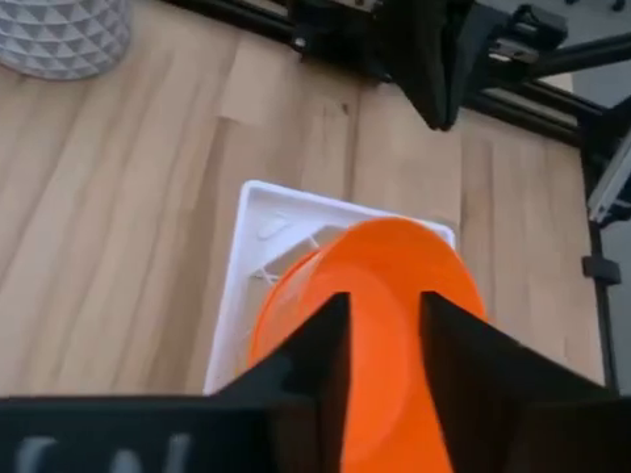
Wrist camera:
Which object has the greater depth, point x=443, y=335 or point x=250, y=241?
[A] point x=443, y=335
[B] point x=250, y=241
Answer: [B] point x=250, y=241
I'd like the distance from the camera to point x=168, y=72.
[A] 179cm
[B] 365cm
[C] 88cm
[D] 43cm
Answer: [D] 43cm
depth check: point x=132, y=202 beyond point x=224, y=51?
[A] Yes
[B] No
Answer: [B] No
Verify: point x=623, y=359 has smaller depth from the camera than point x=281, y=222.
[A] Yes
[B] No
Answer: [B] No
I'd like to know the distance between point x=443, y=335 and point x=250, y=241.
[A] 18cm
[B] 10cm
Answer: [A] 18cm
